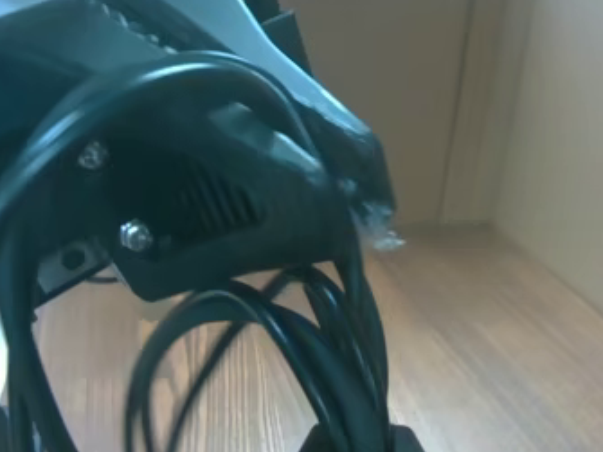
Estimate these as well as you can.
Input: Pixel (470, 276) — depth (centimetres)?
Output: around 93cm
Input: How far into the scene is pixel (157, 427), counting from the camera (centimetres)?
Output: around 63cm
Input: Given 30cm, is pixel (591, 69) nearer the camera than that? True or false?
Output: false
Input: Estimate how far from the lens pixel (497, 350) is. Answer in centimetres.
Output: around 76cm
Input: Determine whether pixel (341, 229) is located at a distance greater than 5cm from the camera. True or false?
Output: true
